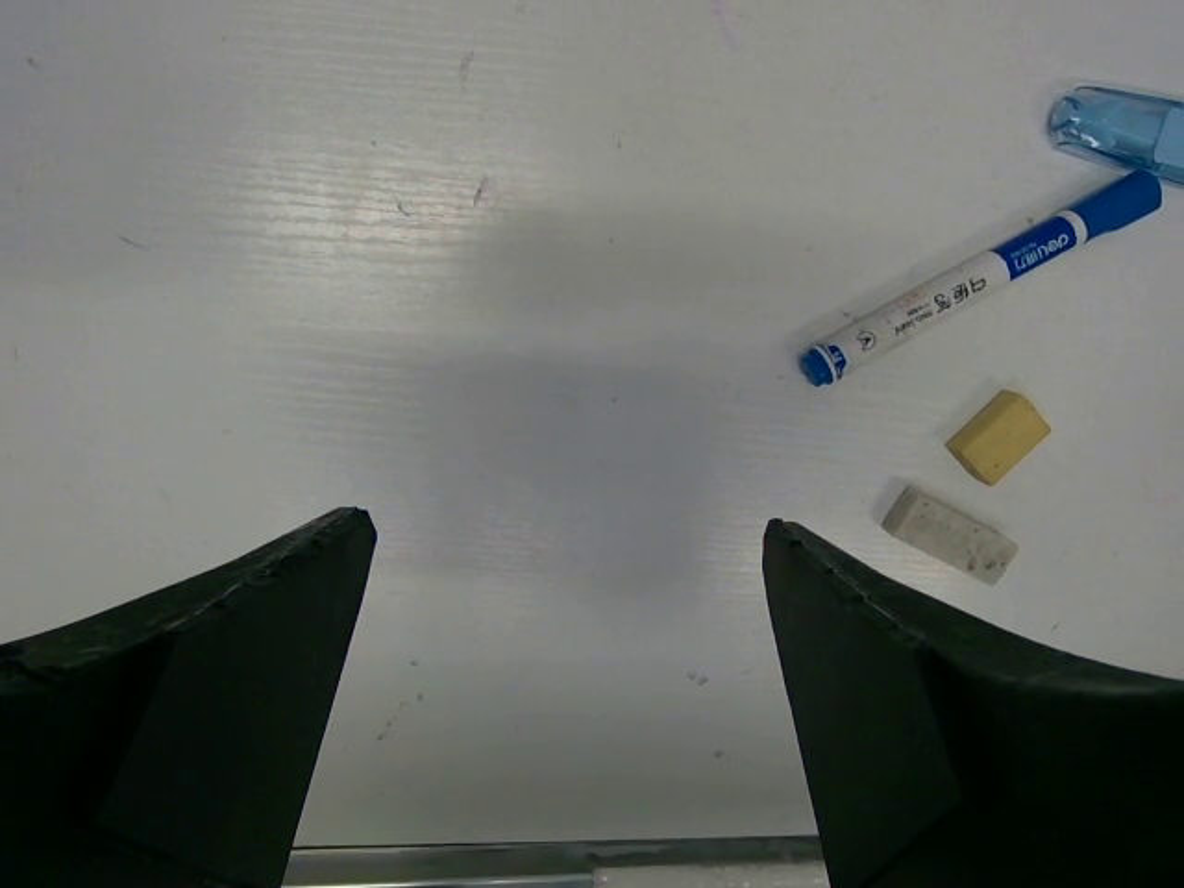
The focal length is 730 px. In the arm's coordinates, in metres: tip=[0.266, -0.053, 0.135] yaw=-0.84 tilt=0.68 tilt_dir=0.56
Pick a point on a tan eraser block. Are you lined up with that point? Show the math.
Tan eraser block: at (1001, 435)
Spot straight below the gripper: (532, 423)
Gap right in the picture: about 0.182 m
Gap up in the picture: about -0.006 m
Picture right, in the arm's axes = (cos(yaw), sin(yaw)) = (cos(-0.84), sin(-0.84)) = (0.667, -0.745)
Picture up, in the arm's axes = (-sin(yaw), cos(yaw)) = (0.745, 0.667)
Move = gap right * picture right + gap up * picture up = 0.182 * (0.667, -0.745) + (-0.006) * (0.745, 0.667) = (0.117, -0.140) m
Target = tip + move = (0.266, -0.053) + (0.117, -0.140) = (0.383, -0.193) m
Distance to move = sqrt(0.117^2 + (-0.140)^2) = 0.182 m
Lined up (within 0.02 m)? 0.182 >= 0.02, so no
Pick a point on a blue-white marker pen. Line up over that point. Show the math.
Blue-white marker pen: at (1133, 198)
Spot straight below the gripper: (532, 423)
Gap right in the picture: about 0.219 m
Gap up in the picture: about 0.083 m
Picture right, in the arm's axes = (cos(yaw), sin(yaw)) = (cos(-0.84), sin(-0.84)) = (0.667, -0.745)
Picture up, in the arm's axes = (-sin(yaw), cos(yaw)) = (0.745, 0.667)
Move = gap right * picture right + gap up * picture up = 0.219 * (0.667, -0.745) + 0.083 * (0.745, 0.667) = (0.208, -0.108) m
Target = tip + move = (0.266, -0.053) + (0.208, -0.108) = (0.474, -0.161) m
Distance to move = sqrt(0.208^2 + (-0.108)^2) = 0.234 m
Lined up already (within 0.02 m)? 0.234 >= 0.02, so no
